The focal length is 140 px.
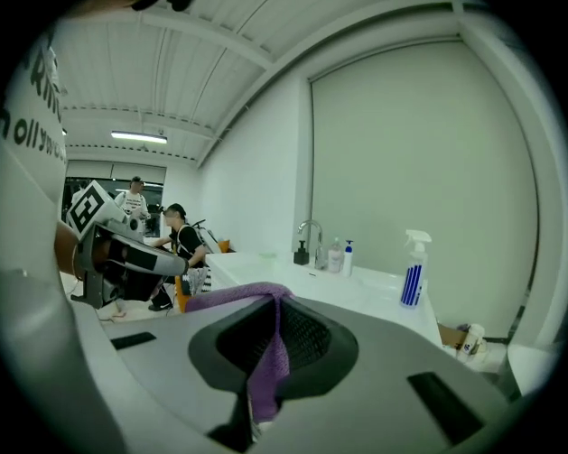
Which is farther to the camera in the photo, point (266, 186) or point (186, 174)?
point (186, 174)

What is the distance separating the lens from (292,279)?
1.974 feet

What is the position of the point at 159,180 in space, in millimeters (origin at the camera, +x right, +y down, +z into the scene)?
(-3626, -1388, 3012)

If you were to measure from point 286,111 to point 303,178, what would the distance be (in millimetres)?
698

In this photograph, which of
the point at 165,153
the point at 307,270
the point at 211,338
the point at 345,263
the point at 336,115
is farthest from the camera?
the point at 165,153

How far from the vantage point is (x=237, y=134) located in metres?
1.780

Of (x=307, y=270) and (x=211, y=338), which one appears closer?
(x=211, y=338)

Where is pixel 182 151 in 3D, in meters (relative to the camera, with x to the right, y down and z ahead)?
(-2.725, -2.073, 2.896)

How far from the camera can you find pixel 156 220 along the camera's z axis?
3.076m

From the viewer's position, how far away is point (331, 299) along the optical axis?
41.7 centimetres

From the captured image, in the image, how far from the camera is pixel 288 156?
1000 mm

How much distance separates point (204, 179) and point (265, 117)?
8.448 feet

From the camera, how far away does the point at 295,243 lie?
38.31 inches

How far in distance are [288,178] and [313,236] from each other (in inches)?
19.05

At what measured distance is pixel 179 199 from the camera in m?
3.316

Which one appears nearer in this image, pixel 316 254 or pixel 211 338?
pixel 211 338

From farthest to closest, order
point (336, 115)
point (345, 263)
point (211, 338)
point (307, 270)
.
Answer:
point (336, 115) > point (307, 270) > point (345, 263) > point (211, 338)

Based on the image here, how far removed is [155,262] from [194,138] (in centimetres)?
363.0

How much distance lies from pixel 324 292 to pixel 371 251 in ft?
1.543

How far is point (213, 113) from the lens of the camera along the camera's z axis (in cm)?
179.3

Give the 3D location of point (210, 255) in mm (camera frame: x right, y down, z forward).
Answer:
(-438, 174, 748)

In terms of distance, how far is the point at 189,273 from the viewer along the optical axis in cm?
96.0

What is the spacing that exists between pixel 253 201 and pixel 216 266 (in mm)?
857
